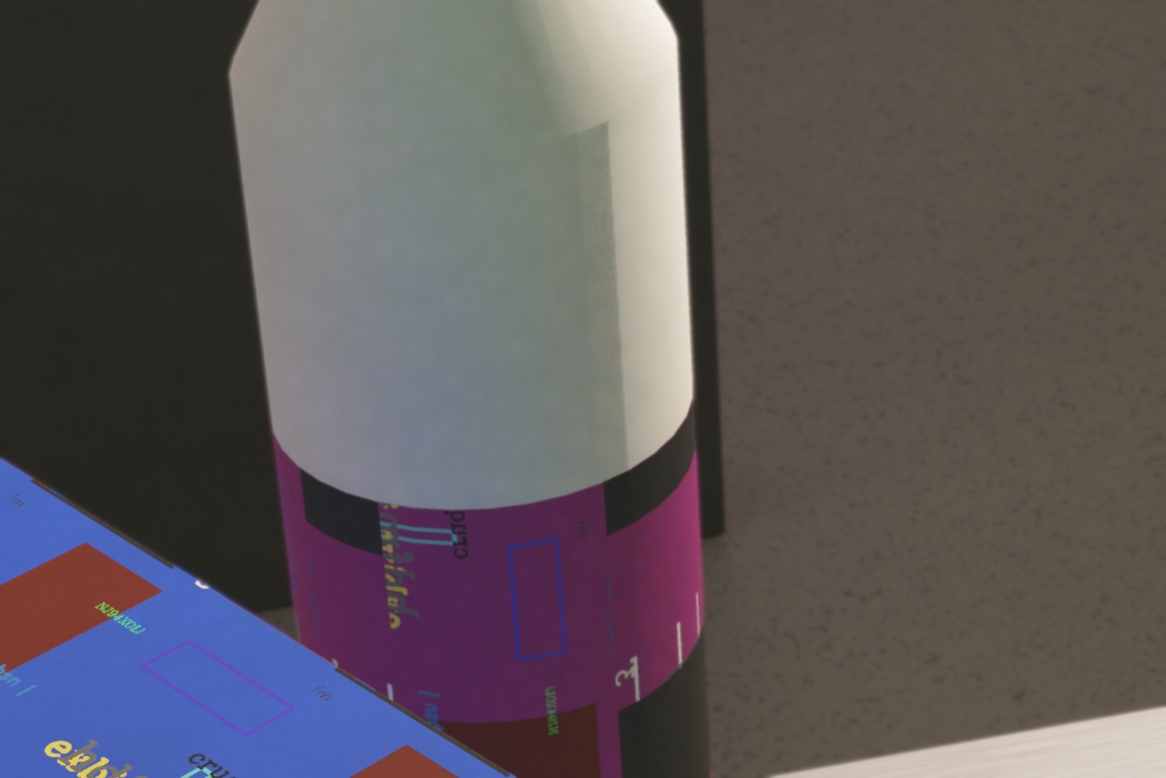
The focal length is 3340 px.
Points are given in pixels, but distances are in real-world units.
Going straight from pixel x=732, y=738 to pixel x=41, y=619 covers 142 centimeters.
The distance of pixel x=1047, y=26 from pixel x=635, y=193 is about 214 centimeters.
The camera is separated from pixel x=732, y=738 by 192 centimeters.
